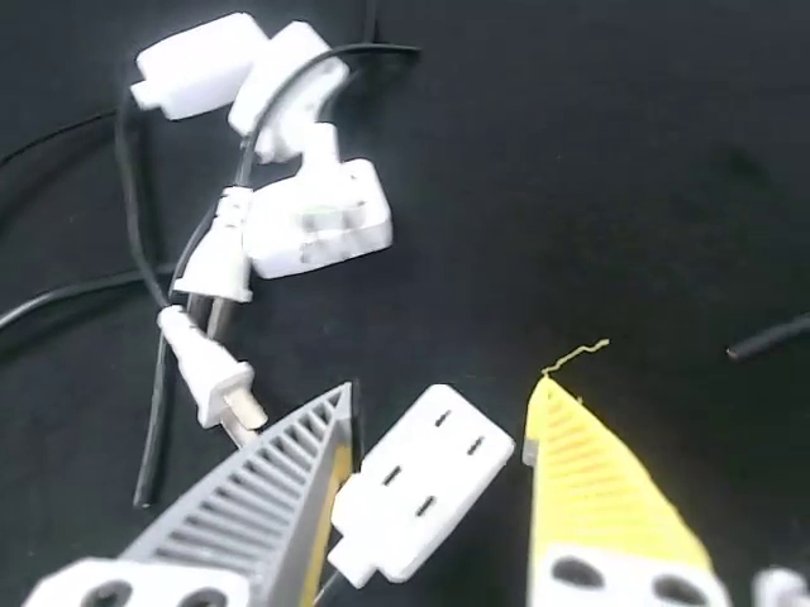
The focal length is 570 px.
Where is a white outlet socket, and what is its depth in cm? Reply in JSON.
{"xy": [423, 500], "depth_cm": 15.6}
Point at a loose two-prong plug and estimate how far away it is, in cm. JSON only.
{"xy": [208, 380], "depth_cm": 17.2}
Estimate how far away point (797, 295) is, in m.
0.210
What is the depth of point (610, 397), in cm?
19.0
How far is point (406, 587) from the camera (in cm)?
16.3
